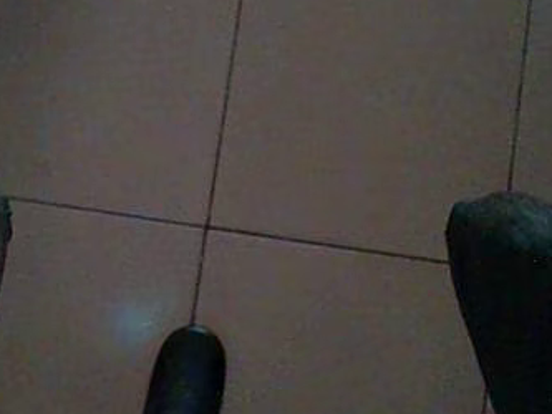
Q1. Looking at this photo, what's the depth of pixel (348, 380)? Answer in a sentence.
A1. It's about 692 mm away.

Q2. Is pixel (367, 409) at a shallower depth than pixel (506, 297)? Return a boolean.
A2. false

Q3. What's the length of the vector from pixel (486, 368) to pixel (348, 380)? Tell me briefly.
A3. Around 617 mm, point to point.

